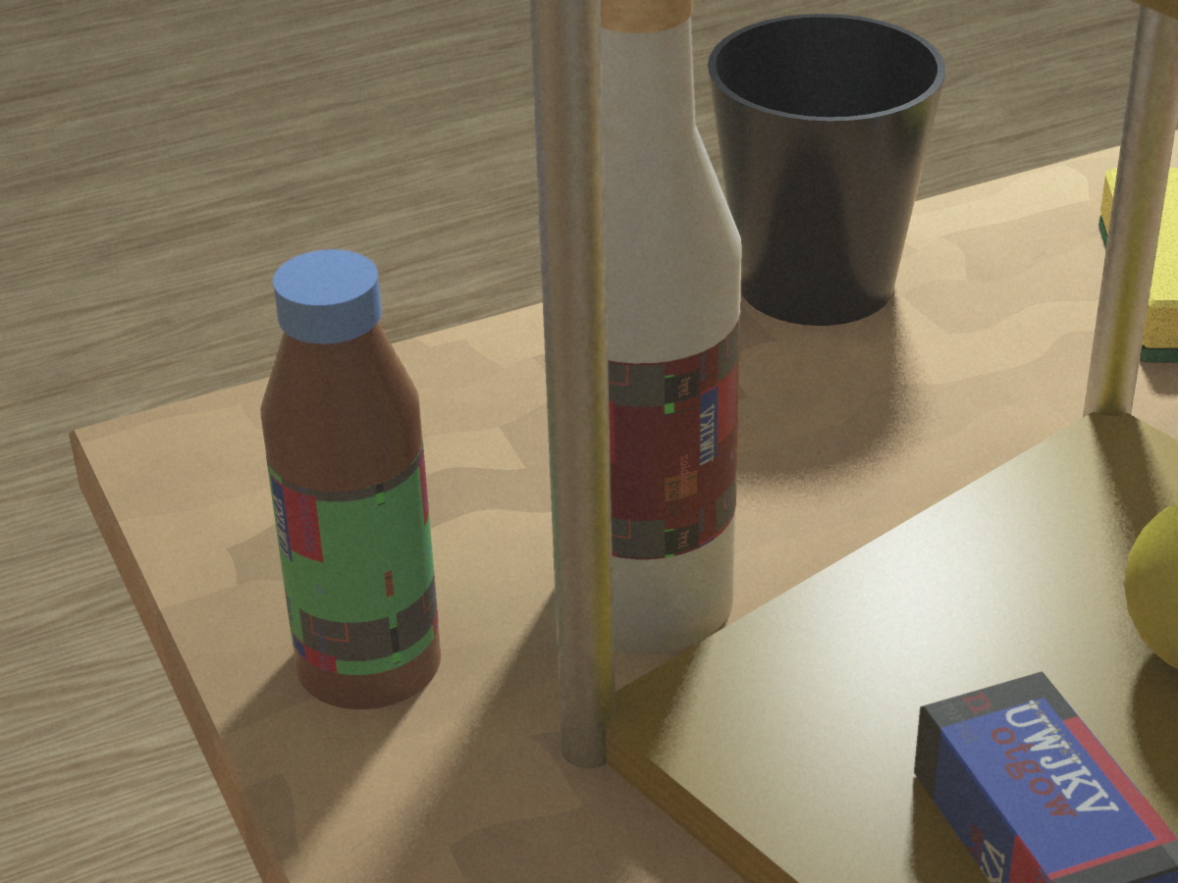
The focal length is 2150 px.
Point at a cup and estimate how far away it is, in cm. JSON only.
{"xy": [823, 172], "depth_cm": 80.4}
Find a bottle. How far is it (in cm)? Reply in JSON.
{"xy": [667, 337], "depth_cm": 63.1}
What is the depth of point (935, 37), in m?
2.444
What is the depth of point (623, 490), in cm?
66.4
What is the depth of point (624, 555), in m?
0.679
